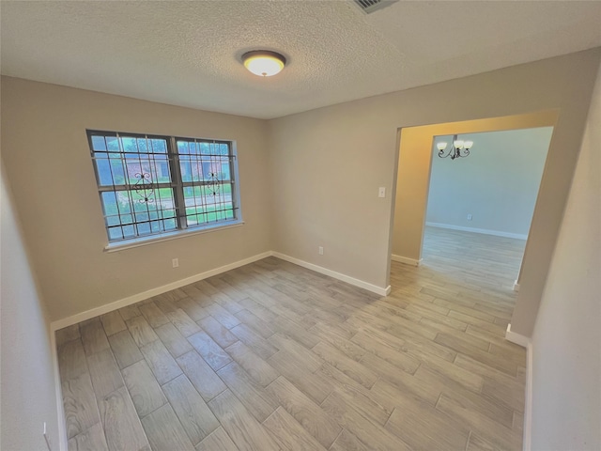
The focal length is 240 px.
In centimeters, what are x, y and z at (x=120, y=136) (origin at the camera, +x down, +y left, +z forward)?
(-97, 197, 257)

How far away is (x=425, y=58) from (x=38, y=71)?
294 cm

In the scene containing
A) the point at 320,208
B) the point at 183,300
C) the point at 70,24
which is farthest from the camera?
the point at 320,208

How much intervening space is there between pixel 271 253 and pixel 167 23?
3465 mm

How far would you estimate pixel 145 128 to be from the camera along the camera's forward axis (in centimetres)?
266

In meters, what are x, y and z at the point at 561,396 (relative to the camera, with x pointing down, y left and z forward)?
(0.73, -1.11, 1.01)

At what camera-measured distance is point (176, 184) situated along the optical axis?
306 centimetres

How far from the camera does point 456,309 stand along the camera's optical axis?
2648 millimetres

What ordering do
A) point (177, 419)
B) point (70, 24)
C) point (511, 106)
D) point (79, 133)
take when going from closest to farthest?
1. point (70, 24)
2. point (177, 419)
3. point (511, 106)
4. point (79, 133)

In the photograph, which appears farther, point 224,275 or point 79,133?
point 224,275

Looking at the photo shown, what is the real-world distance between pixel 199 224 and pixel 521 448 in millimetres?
3661

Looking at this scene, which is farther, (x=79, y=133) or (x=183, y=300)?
(x=183, y=300)

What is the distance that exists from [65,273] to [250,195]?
7.64ft

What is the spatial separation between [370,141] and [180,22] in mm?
2070

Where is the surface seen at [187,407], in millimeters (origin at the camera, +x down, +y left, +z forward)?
(1228, 765, 1591)

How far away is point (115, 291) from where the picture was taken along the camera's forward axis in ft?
8.73

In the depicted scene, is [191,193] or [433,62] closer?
[433,62]

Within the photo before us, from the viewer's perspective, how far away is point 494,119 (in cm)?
317

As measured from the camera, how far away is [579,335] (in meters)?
0.95

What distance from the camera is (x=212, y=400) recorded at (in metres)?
1.64

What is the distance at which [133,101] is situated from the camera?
2535 mm

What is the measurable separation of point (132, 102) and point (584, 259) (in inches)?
148

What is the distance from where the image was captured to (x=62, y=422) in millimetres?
1428
